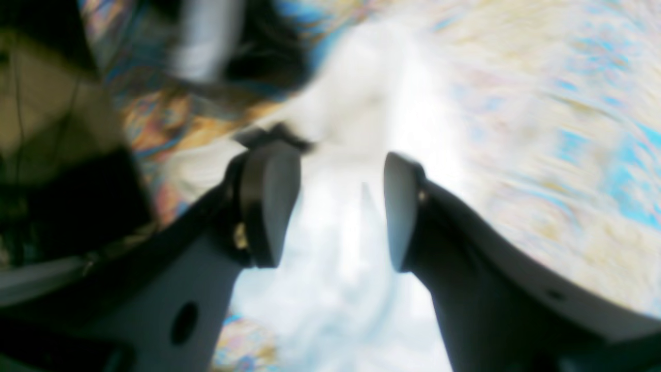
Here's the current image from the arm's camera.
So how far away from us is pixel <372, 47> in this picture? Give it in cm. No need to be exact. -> approx. 23 cm
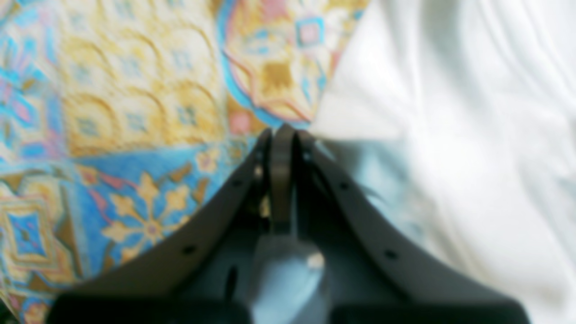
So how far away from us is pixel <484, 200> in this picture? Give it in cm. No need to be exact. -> approx. 11 cm
